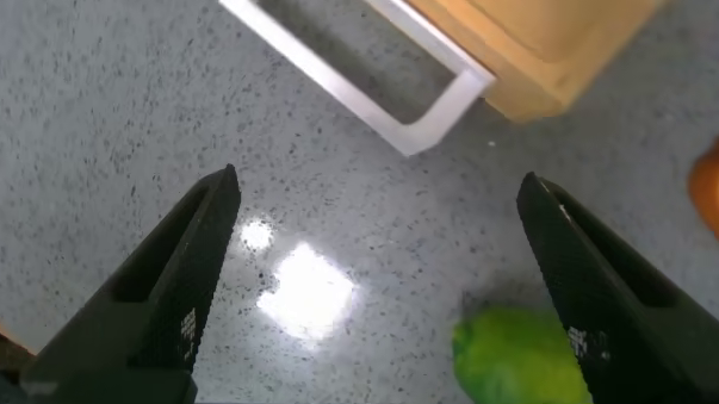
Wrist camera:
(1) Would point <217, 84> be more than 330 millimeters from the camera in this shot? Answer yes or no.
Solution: No.
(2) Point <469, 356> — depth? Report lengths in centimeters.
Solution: 21.6 centimeters.
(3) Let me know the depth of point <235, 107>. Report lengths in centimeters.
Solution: 25.3 centimeters.
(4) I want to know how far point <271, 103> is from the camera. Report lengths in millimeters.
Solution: 251 millimeters.
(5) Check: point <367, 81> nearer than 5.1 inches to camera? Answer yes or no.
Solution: No.
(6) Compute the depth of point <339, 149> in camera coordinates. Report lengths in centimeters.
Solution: 25.1 centimeters.
